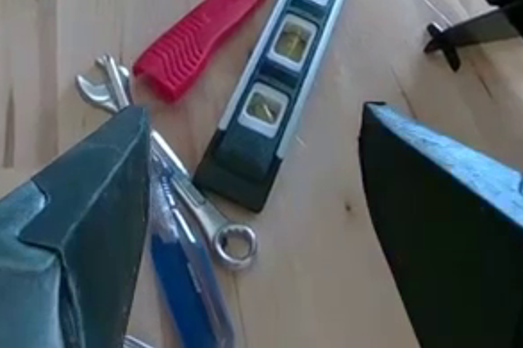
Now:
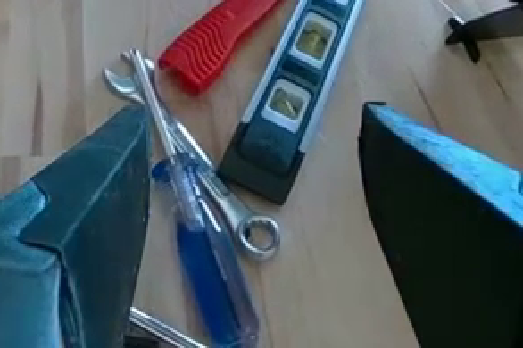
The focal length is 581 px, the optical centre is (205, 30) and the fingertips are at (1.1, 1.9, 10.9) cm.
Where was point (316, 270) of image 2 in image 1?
[295, 279]
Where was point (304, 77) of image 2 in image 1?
[282, 81]
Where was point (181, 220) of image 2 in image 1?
[155, 231]
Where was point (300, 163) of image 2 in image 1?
[277, 169]
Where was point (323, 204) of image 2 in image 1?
[303, 210]
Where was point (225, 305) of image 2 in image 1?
[200, 317]
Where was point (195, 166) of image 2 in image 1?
[169, 176]
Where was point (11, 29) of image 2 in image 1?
out of view
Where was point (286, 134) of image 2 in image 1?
[263, 140]
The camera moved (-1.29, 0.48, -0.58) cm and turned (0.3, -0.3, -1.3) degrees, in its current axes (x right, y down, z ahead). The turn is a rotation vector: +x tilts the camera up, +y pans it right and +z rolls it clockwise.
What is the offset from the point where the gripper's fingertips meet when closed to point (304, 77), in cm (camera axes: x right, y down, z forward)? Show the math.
Match in image 1: (282, 81)
Lens distortion: small
With the camera's turn undone = (282, 81) rotated by (-0.3, 0.3, 1.3) degrees = (284, 86)
Parallax in x = 284 - 304 = -20 px
Pixels from centre = 284 - 205 = 79 px
Depth = (focal length * move right - pixels from centre * move ahead) / parallax = (581 * (-1.29) - 79 * (-0.58)) / (-20) = (-749.49 - (-45.82)) / (-20) = -703.67 / (-20) = 35.2 cm
Right of the camera = (x - centre x) * depth / focal length = (304 - 205) * 35.2 / 581 = 6.0 cm
Down from the camera = (y - centre y) * depth / focal length = (77 - 30) * 35.2 / 581 = 2.8 cm
From the fingertips = (right, down, depth) - fingertips = (6.0, 2.8, 35.2) - (1.1, 1.9, 10.9) = (4.9, 0.9, 24.3) cm
Between the fingers? no
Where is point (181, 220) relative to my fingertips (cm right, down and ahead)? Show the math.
Match in image 1: (155, 231)
Lens distortion: small
With the camera's turn undone = (155, 231) rotated by (-0.3, 0.3, 1.3) degrees = (153, 233)
Parallax in x = 153 - 181 = -28 px
Pixels from centre = 153 - 205 = -52 px
Depth = (focal length * move right - pixels from centre * move ahead) / parallax = (581 * (-1.29) - (-52) * (-0.58)) / (-28) = (-749.49 - 30.16) / (-28) = -779.65 / (-28) = 27.8 cm
Right of the camera = (x - centre x) * depth / focal length = (181 - 205) * 27.8 / 581 = -1.1 cm
Down from the camera = (y - centre y) * depth / focal length = (220 - 30) * 27.8 / 581 = 9.1 cm
From the fingertips = (right, down, depth) - fingertips = (-1.1, 9.1, 27.8) - (1.1, 1.9, 10.9) = (-2.2, 7.2, 16.9) cm
Between the fingers? no
